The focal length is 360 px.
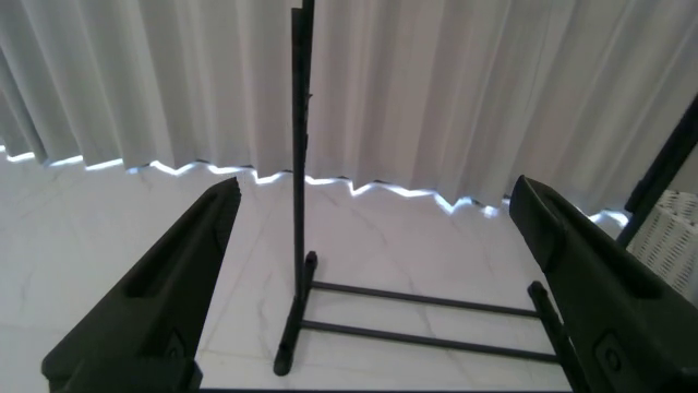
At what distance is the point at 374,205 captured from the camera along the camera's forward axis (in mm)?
1458

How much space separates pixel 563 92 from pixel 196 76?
138.9 cm

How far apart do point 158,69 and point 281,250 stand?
84.4 centimetres

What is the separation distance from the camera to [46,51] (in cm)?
129.0

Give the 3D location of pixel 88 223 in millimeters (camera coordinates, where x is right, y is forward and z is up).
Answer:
(-906, 1226, -84)

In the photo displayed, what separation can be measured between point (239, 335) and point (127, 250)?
0.519 metres

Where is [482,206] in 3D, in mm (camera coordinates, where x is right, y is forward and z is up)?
(581, 1521, -33)

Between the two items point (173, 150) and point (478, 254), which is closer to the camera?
point (478, 254)

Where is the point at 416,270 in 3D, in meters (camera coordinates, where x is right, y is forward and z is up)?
(0.227, 1.173, -0.235)

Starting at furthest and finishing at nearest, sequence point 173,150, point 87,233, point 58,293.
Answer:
point 173,150 → point 87,233 → point 58,293

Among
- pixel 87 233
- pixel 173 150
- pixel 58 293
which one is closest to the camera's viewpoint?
pixel 58 293

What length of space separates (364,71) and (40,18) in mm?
1159

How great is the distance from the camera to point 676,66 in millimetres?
1203

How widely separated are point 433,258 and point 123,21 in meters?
1.395

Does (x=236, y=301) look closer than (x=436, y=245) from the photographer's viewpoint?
Yes

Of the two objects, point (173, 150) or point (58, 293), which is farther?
point (173, 150)

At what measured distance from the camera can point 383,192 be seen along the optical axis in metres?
1.553

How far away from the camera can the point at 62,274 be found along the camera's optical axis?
103.7 cm

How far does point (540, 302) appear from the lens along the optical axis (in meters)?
1.058

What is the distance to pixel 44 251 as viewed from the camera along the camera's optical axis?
1.106 metres

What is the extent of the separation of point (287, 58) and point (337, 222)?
0.641 m

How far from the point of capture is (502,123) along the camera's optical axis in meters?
1.345

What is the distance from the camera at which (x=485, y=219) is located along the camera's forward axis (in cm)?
144.7
